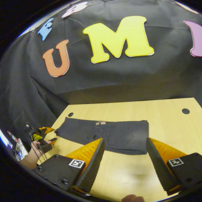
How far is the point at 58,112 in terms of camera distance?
996 millimetres

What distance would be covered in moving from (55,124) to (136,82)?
0.78 meters

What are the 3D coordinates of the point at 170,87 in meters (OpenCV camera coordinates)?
(0.435, -0.103, 0.447)

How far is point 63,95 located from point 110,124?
53.5 centimetres

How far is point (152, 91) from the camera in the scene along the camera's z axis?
51.5 centimetres

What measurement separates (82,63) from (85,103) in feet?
1.32

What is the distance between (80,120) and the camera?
2.142 ft

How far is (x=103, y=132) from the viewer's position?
461 mm

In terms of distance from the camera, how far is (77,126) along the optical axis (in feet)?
1.99

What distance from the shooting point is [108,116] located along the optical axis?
1.940 ft

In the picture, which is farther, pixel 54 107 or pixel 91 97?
pixel 54 107

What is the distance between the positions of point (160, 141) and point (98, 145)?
36.0 centimetres

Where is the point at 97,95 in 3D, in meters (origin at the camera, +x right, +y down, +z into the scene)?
(-0.030, -0.051, 0.681)

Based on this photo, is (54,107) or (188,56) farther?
(54,107)

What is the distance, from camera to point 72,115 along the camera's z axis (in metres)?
0.76

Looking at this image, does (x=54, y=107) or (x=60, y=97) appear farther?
(x=54, y=107)

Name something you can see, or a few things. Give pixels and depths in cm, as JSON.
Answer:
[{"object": "wooden table", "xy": [168, 131], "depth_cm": 33.1}]

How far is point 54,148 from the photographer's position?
48.4cm
